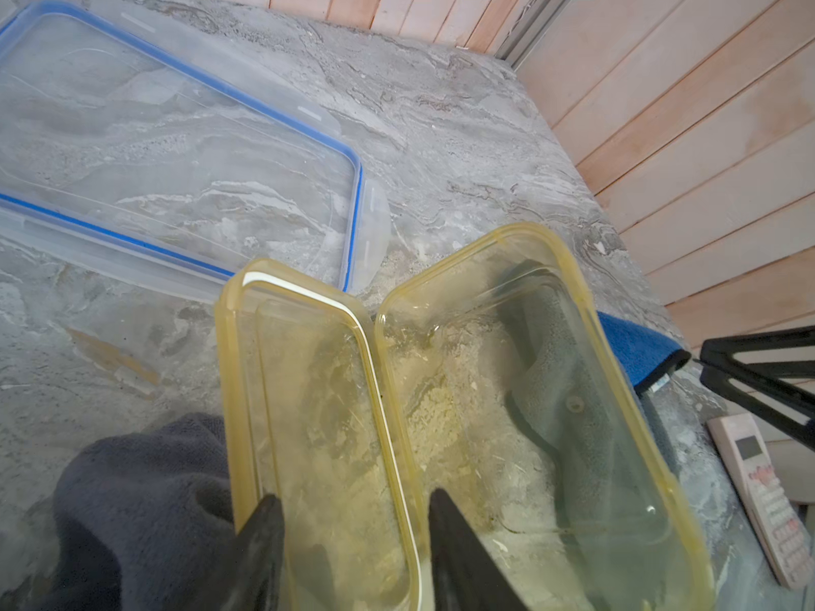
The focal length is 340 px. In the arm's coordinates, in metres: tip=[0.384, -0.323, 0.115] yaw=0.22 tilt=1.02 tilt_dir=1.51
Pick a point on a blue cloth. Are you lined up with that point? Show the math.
Blue cloth: pixel (649, 355)
Going straight down, the gripper lands at: (277, 507)
Offset right in the picture ≈ 0.311 m
Offset up in the picture ≈ 0.110 m
Picture right, in the arm's axes = (cos(yaw), sin(yaw)) = (cos(0.22), sin(0.22)) = (0.976, 0.218)
Picture up, in the arm's axes = (-sin(yaw), cos(yaw)) = (-0.218, 0.976)
Move = offset right · picture right + offset up · picture up = 0.311 · (0.976, 0.218) + 0.110 · (-0.218, 0.976) = (0.280, 0.175) m
Target = tip + move = (0.384, -0.323) + (0.280, 0.175) = (0.664, -0.148) m
Distance to move = √(0.280² + 0.175²) = 0.330 m
Lined up (within 0.02 m)? 0.330 ≥ 0.02, so no
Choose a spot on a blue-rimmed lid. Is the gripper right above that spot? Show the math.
Blue-rimmed lid: pixel (89, 145)
Going straight down, the gripper lands at: (277, 507)
Offset right in the picture ≈ -0.133 m
Offset up in the picture ≈ 0.177 m
Picture right, in the arm's axes = (cos(yaw), sin(yaw)) = (cos(0.22), sin(0.22)) = (0.976, 0.218)
Picture up, in the arm's axes = (-sin(yaw), cos(yaw)) = (-0.218, 0.976)
Move = offset right · picture right + offset up · picture up = -0.133 · (0.976, 0.218) + 0.177 · (-0.218, 0.976) = (-0.168, 0.144) m
Target = tip + move = (0.384, -0.323) + (-0.168, 0.144) = (0.216, -0.179) m
Distance to move = √((-0.168)² + 0.144²) = 0.221 m
Lined up (within 0.02 m)? 0.221 ≥ 0.02, so no
